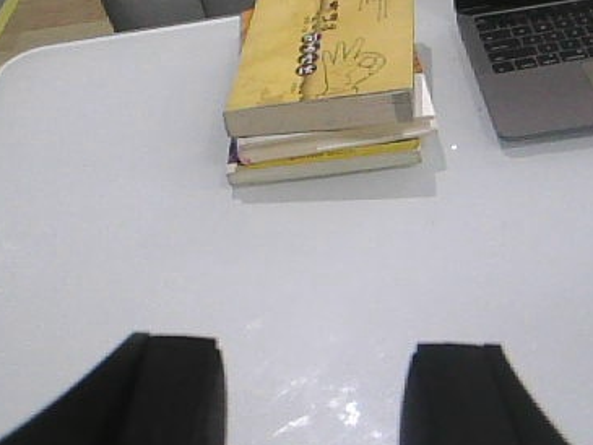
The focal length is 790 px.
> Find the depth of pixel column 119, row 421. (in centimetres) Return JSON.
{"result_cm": 9.5}
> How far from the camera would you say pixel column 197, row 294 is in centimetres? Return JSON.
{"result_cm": 55.4}
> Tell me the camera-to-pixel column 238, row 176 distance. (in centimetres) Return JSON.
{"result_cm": 63.1}
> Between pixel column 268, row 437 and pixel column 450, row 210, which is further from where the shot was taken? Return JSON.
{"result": "pixel column 450, row 210"}
